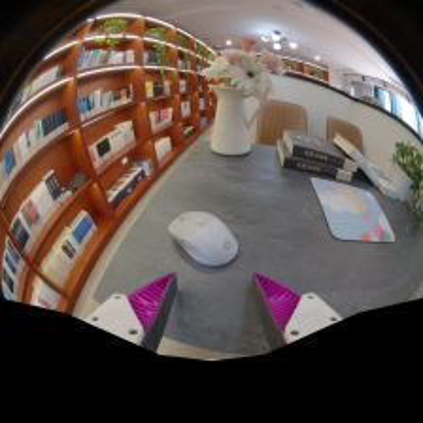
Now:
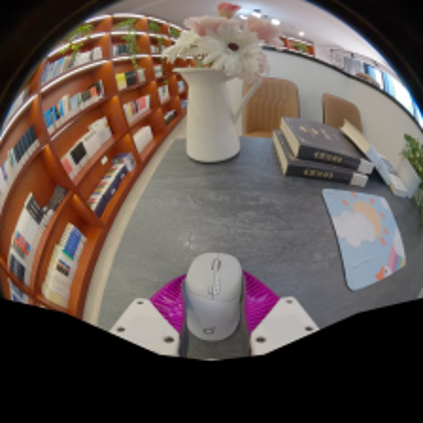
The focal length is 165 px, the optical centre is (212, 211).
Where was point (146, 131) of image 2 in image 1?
[166, 141]
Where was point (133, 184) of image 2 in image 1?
[148, 188]
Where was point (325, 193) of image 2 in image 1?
[313, 179]
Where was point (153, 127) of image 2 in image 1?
[173, 139]
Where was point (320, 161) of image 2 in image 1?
[310, 158]
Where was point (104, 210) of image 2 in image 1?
[119, 205]
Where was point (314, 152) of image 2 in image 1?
[304, 150]
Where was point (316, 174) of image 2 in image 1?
[307, 167]
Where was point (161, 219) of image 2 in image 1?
[190, 182]
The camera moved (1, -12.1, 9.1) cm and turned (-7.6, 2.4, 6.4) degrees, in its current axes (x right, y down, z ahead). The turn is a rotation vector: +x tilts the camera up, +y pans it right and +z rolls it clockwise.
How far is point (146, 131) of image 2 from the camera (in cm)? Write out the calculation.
In image 1: (166, 141)
Lens distortion: too large to triangulate
Depth by eye ≈ 186.7 cm
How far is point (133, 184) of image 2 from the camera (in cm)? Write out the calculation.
In image 1: (148, 188)
Lens distortion: too large to triangulate
Depth by eye ≈ 152.1 cm
